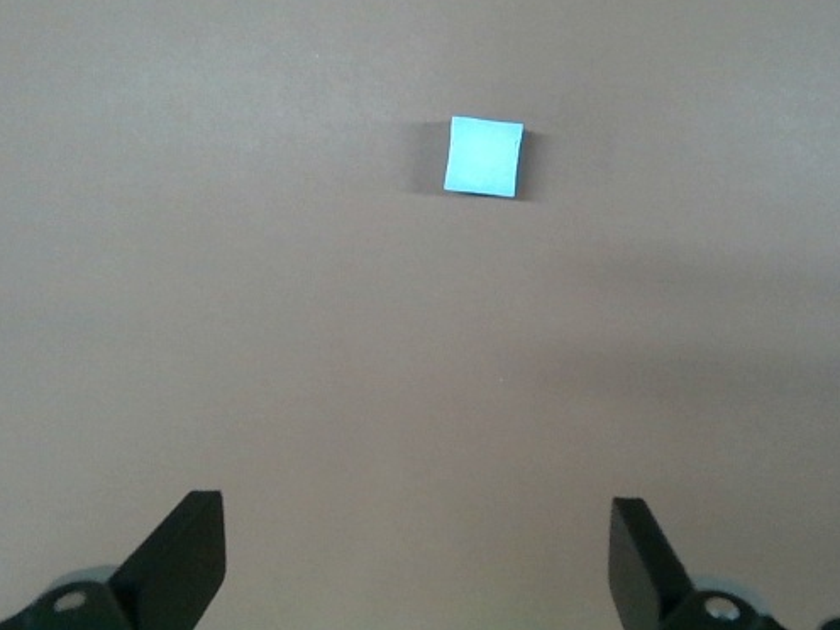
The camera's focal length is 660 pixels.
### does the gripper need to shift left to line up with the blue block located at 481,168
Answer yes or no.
no

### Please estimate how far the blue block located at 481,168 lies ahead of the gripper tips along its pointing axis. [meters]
Around 0.402 m to go.

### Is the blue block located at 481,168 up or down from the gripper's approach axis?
It's up.

